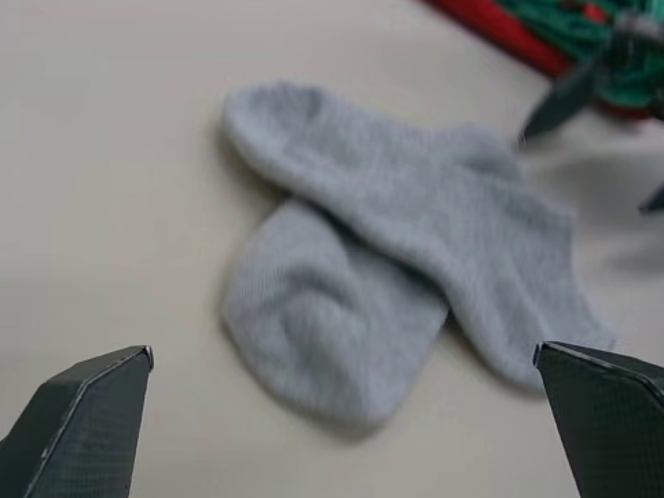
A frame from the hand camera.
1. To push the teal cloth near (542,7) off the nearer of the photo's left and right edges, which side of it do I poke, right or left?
left
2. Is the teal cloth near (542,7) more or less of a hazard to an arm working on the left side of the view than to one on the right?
less
